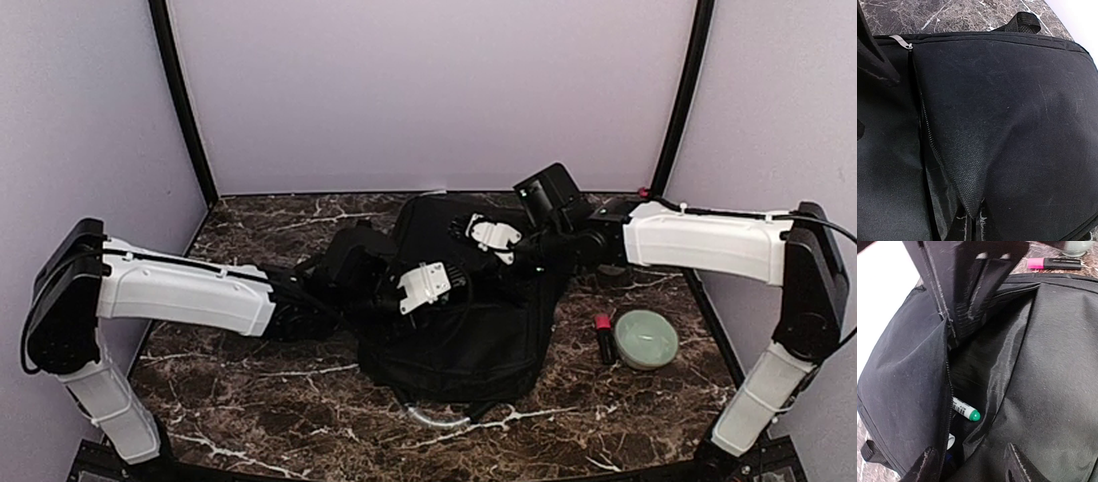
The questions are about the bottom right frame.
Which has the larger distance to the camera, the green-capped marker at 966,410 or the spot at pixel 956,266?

The green-capped marker at 966,410

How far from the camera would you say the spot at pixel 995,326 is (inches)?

6.7 in

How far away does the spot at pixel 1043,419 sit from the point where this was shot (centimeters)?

12.9 cm

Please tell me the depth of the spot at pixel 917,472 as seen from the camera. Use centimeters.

6.2 cm

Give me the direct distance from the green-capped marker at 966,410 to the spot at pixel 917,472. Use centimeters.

10.0 cm

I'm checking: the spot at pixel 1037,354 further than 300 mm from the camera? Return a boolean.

False

